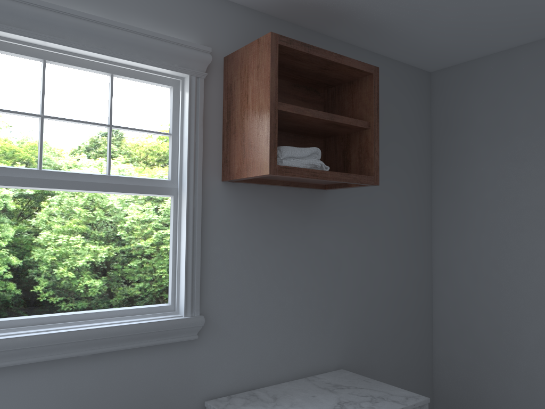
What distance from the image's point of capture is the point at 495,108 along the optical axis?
276cm

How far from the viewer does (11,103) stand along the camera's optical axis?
43.4 feet

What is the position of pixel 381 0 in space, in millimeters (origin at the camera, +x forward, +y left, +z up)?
(2163, -501, 933)

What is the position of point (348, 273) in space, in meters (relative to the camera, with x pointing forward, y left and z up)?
(2.58, -0.42, -0.38)

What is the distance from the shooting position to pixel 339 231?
100 inches

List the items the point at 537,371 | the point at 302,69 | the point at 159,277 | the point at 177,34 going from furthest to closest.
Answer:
the point at 159,277
the point at 537,371
the point at 302,69
the point at 177,34

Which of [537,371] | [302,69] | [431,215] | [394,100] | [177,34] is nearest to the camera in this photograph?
[177,34]

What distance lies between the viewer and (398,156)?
9.46 ft

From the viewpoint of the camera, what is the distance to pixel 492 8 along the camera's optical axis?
2.22 m

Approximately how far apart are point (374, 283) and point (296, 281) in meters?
0.59

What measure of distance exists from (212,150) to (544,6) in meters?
1.68

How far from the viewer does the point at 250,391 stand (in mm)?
2133

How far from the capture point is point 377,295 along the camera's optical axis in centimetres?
272

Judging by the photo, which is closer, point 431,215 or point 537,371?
point 537,371

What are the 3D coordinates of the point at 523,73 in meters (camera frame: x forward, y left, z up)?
(2.64, -1.40, 0.73)

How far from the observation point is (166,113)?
49.0 feet

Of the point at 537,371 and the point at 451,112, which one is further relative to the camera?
the point at 451,112

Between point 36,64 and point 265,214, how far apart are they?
13992 millimetres

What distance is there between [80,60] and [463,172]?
7.30ft

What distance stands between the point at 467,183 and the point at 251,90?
1612 millimetres

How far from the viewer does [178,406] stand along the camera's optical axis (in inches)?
76.6

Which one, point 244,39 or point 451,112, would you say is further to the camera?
point 451,112

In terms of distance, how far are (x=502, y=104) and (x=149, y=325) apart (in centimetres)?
227
